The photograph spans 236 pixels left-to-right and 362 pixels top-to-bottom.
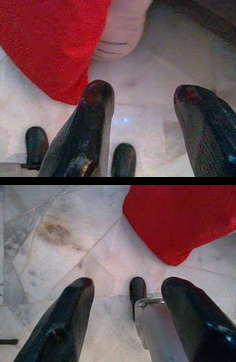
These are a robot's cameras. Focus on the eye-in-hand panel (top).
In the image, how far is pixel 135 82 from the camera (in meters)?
0.671

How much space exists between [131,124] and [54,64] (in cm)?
31.6

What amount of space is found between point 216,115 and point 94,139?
0.041 metres

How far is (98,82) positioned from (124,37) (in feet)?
1.440

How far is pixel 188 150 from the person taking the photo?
0.297 ft

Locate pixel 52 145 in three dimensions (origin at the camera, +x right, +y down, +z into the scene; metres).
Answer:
(-0.020, 0.017, 0.065)

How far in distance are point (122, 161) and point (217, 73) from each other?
0.398 metres

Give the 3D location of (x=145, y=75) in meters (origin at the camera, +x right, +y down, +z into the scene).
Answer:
(0.087, -0.042, 0.670)

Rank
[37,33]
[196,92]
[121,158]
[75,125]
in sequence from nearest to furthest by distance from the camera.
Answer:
[75,125] → [196,92] → [37,33] → [121,158]

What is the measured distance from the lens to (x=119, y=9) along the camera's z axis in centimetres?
41.3

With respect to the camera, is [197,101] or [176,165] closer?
[197,101]

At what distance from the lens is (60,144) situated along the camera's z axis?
0.202 feet

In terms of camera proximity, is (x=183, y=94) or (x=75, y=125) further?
(x=183, y=94)

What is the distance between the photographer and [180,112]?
9.7cm

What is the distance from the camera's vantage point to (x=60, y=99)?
641 millimetres

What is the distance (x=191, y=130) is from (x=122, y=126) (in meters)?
0.595

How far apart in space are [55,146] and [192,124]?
2.01 inches

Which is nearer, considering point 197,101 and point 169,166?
point 197,101

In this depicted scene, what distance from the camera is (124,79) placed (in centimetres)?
67.4

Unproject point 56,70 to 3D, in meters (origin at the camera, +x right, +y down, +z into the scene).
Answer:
(-0.145, -0.042, 0.492)

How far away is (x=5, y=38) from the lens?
0.521 m

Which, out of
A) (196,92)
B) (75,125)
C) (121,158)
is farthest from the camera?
(121,158)

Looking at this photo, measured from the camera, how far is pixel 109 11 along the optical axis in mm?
410
